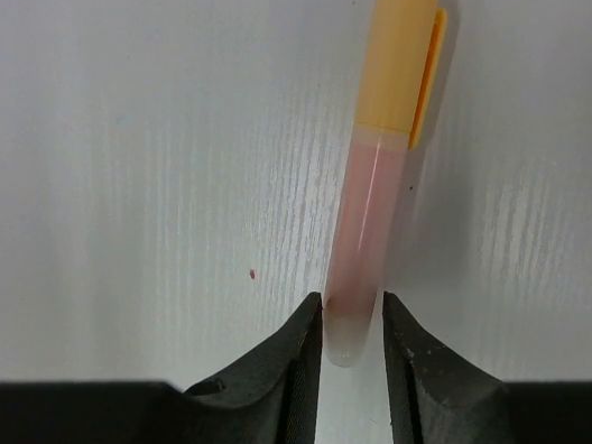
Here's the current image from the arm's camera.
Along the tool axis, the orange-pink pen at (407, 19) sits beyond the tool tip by 4.4cm.
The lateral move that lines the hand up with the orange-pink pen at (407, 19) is 1.6cm right.
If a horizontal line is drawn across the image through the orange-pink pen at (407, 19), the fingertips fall below it.
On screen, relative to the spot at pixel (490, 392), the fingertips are higher.
